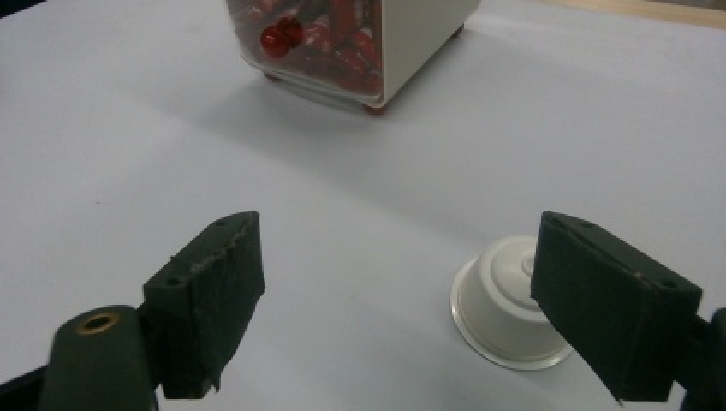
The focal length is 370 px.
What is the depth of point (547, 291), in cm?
8.9
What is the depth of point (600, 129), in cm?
23.3
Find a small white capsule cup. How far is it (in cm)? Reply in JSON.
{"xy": [505, 312], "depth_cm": 13.5}
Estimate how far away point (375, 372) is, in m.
0.151
